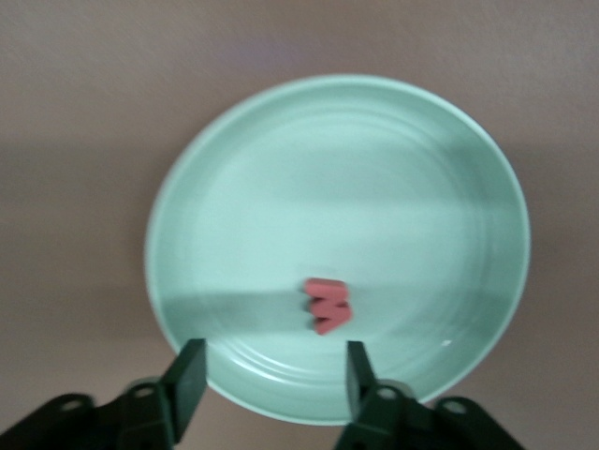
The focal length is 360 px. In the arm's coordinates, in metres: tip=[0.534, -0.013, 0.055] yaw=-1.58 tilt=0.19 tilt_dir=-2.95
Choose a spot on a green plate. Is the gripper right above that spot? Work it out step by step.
Green plate: at (243, 170)
Where the gripper would land: (279, 302)
Offset right in the picture ≈ -0.016 m
Offset up in the picture ≈ 0.078 m
Picture right, in the arm's axes = (cos(yaw), sin(yaw)) = (cos(-1.58), sin(-1.58)) = (-0.009, -1.000)
Picture up, in the arm's axes = (-sin(yaw), cos(yaw)) = (1.000, -0.009)
Move = offset right * picture right + offset up * picture up = -0.016 * (-0.009, -1.000) + 0.078 * (1.000, -0.009) = (0.078, 0.015) m
New position = tip + move = (0.534, -0.013) + (0.078, 0.015) = (0.612, 0.002) m
Length of the move = sqrt(0.078^2 + 0.015^2) = 0.079 m
Lined up (within 0.02 m)? 0.079 >= 0.02, so no
